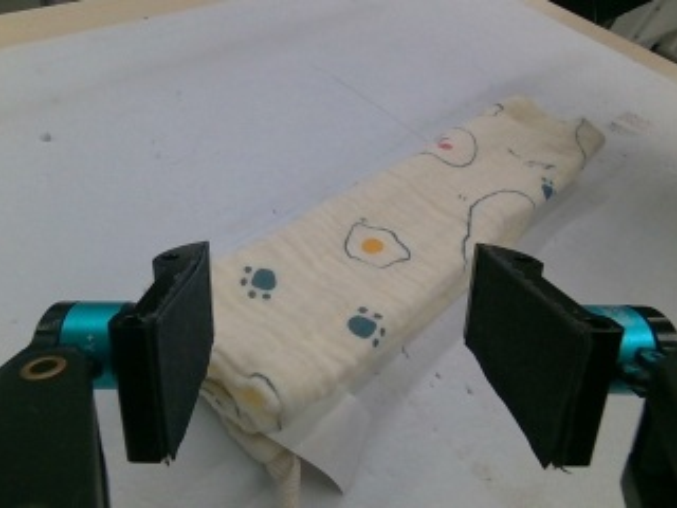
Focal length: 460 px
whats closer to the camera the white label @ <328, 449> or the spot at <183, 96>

The white label @ <328, 449>.

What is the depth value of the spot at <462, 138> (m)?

0.283 m.

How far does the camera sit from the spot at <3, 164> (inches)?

8.3 in.

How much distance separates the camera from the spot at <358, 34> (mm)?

391 mm.

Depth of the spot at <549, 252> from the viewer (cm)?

26.9 cm.

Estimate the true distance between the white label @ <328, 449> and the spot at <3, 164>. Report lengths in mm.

205 mm.

